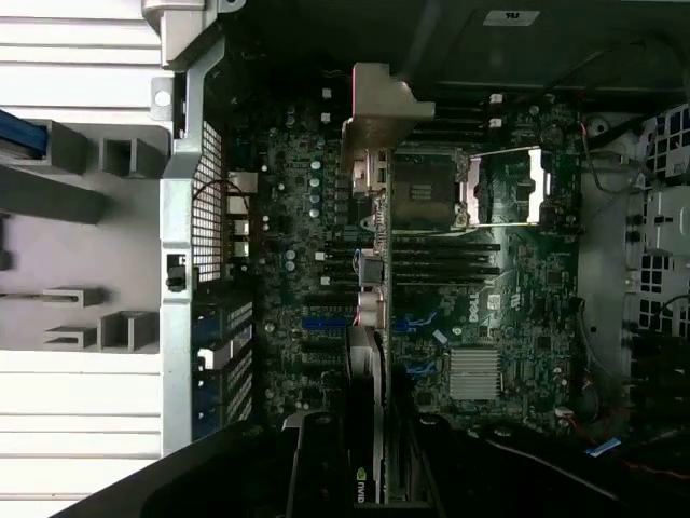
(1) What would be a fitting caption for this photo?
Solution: A robot gripper holds a graphics card above the motherboard of an open computer case.
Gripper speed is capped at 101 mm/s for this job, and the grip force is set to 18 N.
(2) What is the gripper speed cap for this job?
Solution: 101 mm/s
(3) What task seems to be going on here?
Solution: Installing or removing a graphics card
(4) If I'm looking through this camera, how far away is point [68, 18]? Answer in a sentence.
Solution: The camera sees point [68, 18] at a depth of 38.2 cm.
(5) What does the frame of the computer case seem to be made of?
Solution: Sheet metal
